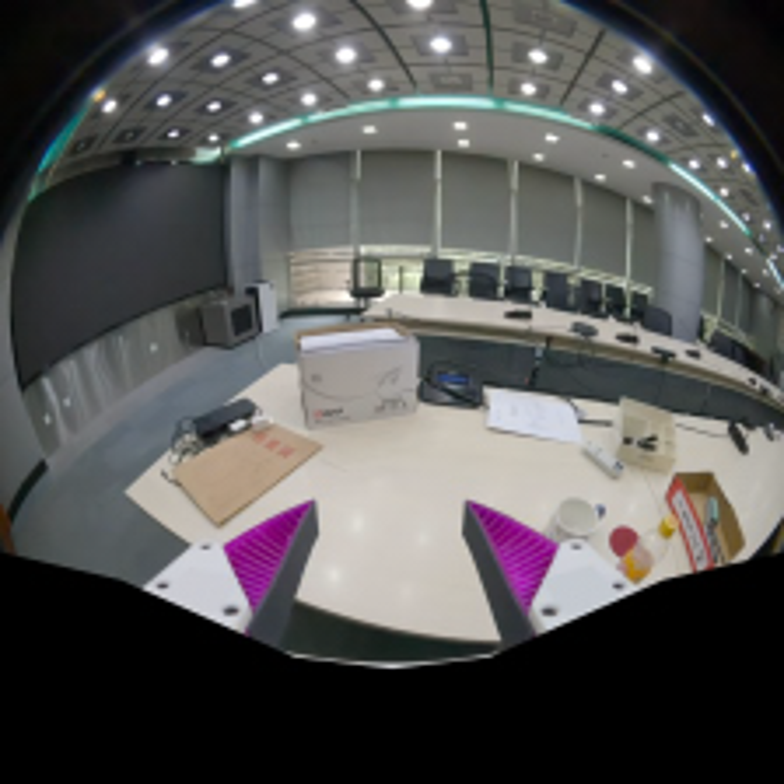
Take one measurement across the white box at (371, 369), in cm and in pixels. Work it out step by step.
Physical span ≈ 30.7 cm
Edge pixels: (302, 379), (416, 364)
Span in the image = √((416 - 302)² + (379 - 364)²) = 115 px
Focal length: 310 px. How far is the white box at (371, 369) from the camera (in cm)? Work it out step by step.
Depth = focal length × physical span / span in the image = 310 × 30.7 / 115 = 82.8 cm
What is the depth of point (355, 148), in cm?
389.8
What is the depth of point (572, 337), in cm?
174.6
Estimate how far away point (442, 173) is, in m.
4.150
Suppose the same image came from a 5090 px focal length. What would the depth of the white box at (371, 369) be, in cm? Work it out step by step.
Depth = focal length × physical span / span in the image = 5090 × 30.7 / 115 = 1358.8 cm
